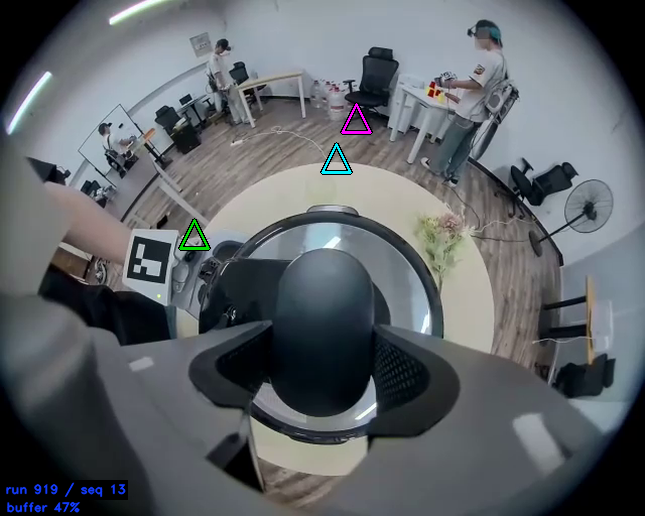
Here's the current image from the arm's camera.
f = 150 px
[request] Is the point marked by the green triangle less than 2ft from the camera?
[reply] No.
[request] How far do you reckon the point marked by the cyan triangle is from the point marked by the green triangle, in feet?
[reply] That's roughly 6.1ft.
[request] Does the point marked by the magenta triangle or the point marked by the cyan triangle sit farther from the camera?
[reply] The point marked by the magenta triangle, by depth.
